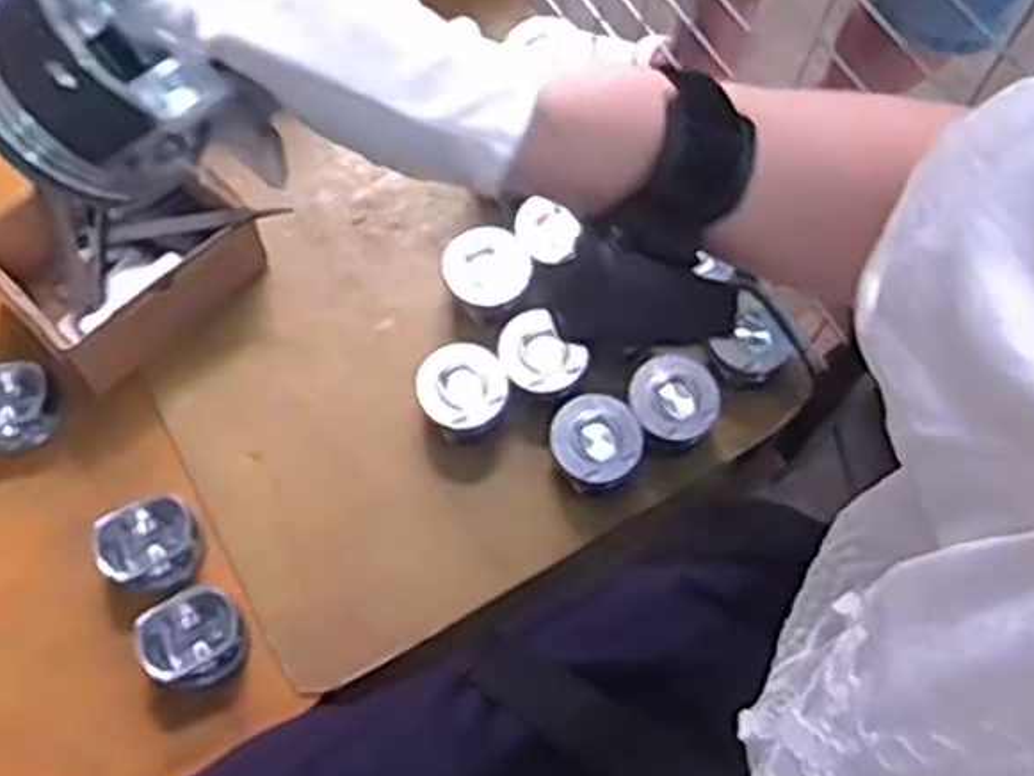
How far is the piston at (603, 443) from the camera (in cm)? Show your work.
Edges: (595, 392), (595, 493)
Actual size ≈ 8.4 cm
Size in the image = 493 - 392 = 101 px
Focal length ≈ 1120 px
Depth = focal length · actual size / size in the image = 1120 · 8.4 / 101 = 93.1 cm
